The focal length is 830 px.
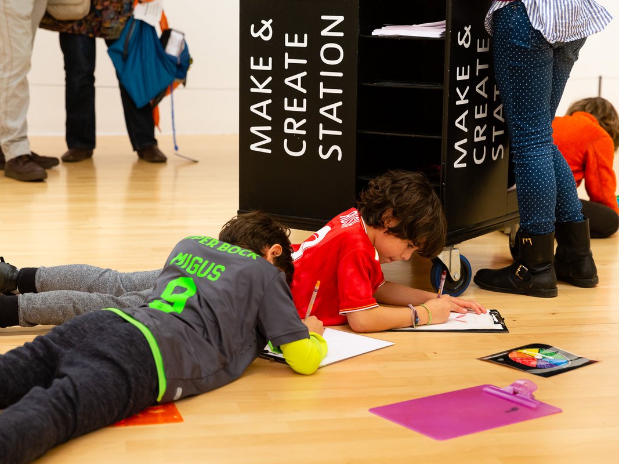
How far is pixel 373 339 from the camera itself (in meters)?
2.04

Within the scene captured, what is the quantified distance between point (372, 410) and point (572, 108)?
2.07 metres

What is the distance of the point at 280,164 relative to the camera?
2659 mm

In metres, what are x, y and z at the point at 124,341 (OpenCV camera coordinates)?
(-0.34, 0.20, 1.52)

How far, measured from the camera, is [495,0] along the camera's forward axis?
230cm

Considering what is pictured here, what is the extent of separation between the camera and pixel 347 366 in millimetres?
1862

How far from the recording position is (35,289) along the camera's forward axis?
6.99 ft

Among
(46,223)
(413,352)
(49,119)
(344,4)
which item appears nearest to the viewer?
(413,352)

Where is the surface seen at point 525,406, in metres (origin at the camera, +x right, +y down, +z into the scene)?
(0.43, 0.34, 1.64)

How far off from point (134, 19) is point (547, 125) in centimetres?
284

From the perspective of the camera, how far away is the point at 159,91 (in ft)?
15.3

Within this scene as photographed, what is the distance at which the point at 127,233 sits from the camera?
306 centimetres

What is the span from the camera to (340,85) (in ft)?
8.14

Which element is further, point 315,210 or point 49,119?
point 49,119

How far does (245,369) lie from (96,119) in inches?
173

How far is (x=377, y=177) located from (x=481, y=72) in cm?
51

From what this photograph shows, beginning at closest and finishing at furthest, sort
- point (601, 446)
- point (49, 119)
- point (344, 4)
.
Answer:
point (601, 446) → point (344, 4) → point (49, 119)

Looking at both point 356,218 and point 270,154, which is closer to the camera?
point 356,218

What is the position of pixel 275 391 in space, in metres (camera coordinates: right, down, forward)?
(-0.07, 0.33, 1.71)

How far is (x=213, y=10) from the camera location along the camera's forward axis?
5.98 metres

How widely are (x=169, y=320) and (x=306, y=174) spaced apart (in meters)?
1.10

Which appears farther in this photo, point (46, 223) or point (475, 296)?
point (46, 223)

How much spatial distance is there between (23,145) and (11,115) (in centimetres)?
17
